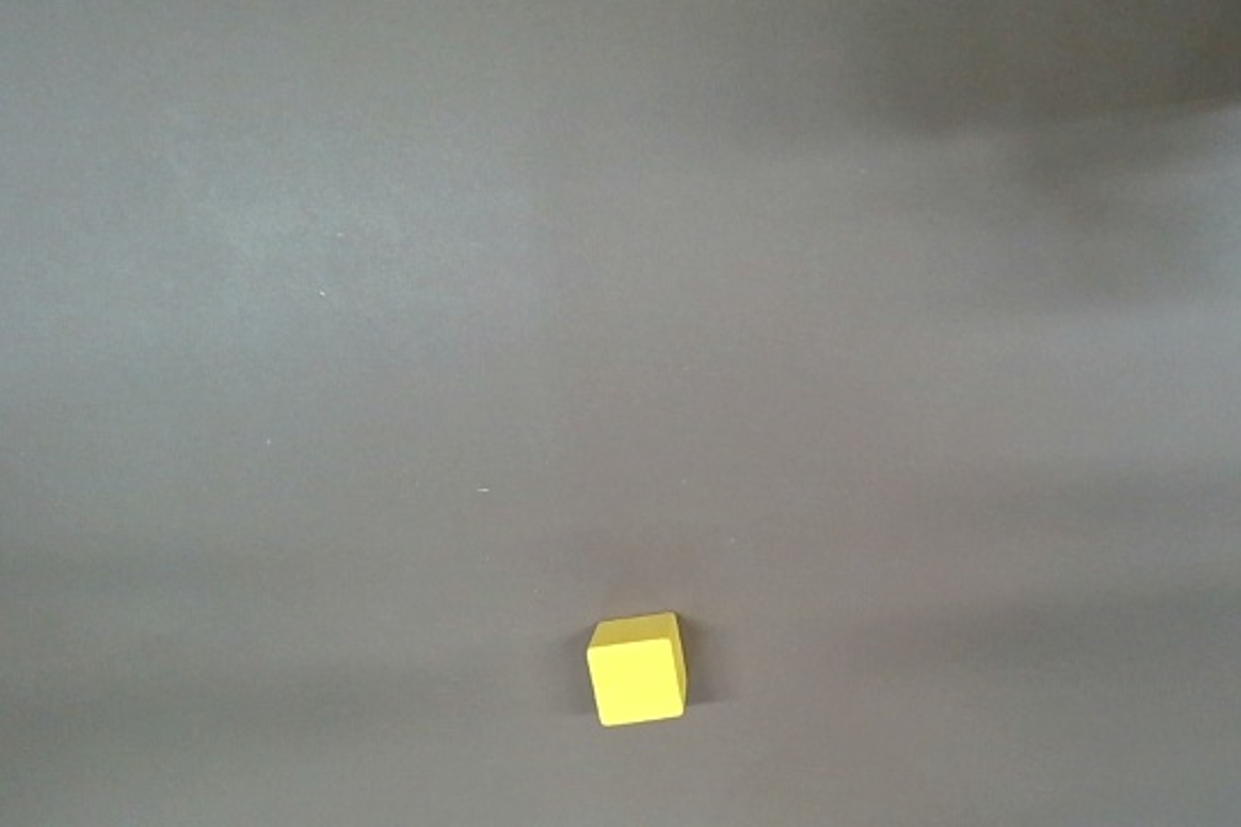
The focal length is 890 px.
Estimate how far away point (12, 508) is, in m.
0.539
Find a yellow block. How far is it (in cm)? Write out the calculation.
Position in the image: (636, 661)
Endpoints: (630, 619), (644, 721)
Size in the image = √((644 - 630)² + (721 - 619)²) = 103 px
Physical size ≈ 6.2 cm
Depth = focal length · physical size / size in the image = 890 · 6.2 / 103 = 53.6 cm
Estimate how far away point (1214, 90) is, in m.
0.477
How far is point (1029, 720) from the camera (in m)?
0.570
